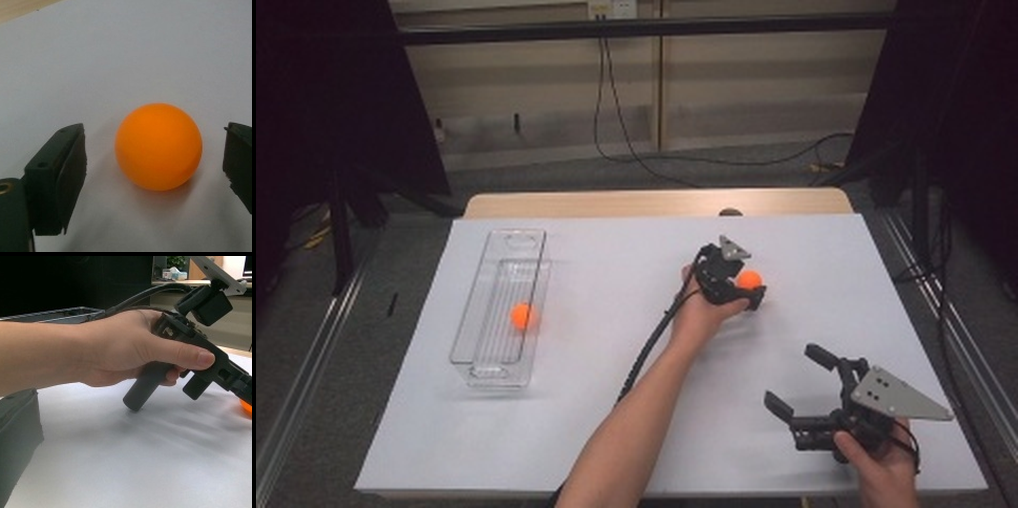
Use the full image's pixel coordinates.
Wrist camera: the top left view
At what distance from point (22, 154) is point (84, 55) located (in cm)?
9.0

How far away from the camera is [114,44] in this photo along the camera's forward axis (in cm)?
18.8

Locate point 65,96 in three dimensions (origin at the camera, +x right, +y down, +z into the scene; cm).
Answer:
(-3.9, -1.9, 15.2)

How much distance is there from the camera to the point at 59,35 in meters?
0.192

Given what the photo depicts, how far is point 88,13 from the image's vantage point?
215mm

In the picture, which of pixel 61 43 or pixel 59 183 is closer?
pixel 59 183

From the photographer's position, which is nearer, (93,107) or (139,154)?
(139,154)

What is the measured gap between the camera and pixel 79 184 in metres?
0.087

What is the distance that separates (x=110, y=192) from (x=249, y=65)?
0.481ft

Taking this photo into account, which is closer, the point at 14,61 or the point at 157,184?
the point at 157,184

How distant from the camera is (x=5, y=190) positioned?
0.204 ft

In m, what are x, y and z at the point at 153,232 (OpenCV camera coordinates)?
(0.012, 0.048, 0.104)

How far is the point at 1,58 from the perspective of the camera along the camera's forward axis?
0.171 m

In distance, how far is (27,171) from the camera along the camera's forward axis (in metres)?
0.064

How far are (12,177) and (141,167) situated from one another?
6.6cm

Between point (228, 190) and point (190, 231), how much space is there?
0.099ft

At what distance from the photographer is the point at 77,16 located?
211 millimetres
